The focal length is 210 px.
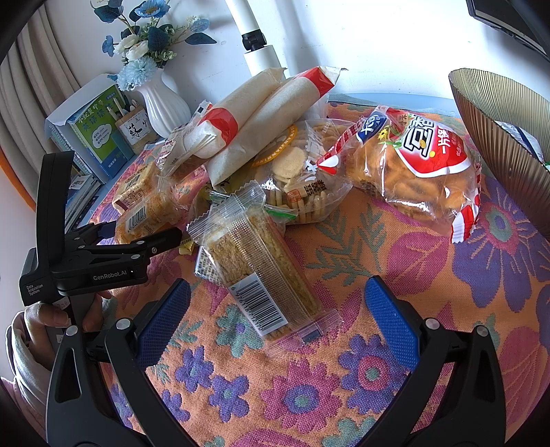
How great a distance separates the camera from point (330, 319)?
10.2 cm

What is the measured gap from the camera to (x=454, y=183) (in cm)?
8.3

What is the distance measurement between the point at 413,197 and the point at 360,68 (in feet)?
0.95

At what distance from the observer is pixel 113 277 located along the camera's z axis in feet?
0.33

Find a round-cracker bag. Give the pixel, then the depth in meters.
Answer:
(299, 175), 0.126 meters

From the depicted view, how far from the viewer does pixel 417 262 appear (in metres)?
0.10

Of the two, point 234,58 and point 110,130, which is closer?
point 234,58

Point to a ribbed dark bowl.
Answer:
[505, 138]

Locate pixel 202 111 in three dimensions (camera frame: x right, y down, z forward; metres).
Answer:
(-0.088, -0.130, 0.216)

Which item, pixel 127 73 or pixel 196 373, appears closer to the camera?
pixel 196 373

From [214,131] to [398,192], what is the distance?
11.2 cm

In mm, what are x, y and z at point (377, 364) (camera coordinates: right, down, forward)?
(51, 72, 79)

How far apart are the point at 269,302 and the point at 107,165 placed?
2.002 feet

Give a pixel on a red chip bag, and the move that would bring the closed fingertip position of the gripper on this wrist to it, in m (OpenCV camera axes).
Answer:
(416, 169), offset (0.079, -0.066, -0.030)

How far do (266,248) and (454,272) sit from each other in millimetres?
113

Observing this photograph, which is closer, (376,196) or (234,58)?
(376,196)

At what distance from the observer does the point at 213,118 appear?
0.11m

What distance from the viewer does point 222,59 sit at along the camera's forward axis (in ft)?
1.03

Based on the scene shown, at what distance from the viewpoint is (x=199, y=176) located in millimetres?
243

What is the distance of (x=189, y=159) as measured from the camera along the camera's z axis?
0.13 metres
